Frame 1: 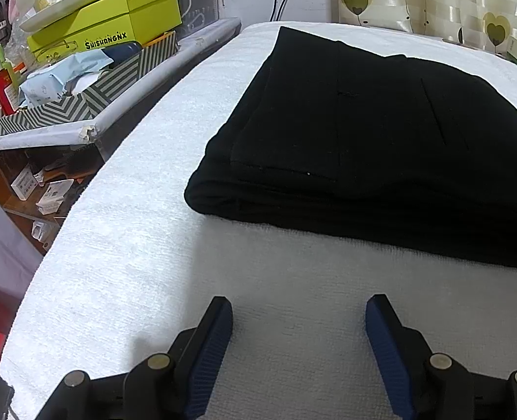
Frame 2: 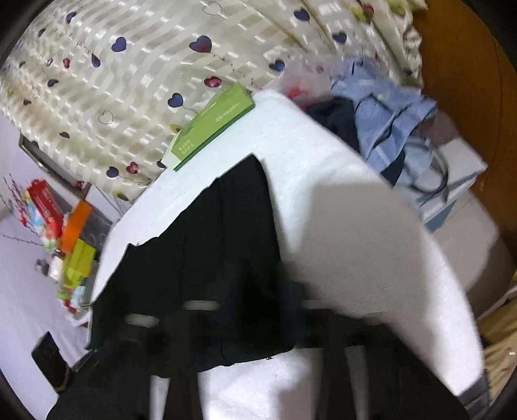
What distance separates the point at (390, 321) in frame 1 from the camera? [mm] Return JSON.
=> {"result_mm": 89}
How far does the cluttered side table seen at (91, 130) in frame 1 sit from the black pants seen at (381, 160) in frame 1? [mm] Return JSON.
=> {"result_mm": 305}
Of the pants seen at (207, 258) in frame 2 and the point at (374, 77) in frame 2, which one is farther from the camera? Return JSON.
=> {"result": "point at (374, 77) in frame 2"}
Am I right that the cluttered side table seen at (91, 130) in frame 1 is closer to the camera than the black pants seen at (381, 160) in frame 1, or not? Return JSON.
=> {"result": false}
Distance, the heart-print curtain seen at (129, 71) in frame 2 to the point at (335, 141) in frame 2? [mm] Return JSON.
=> {"result_mm": 570}
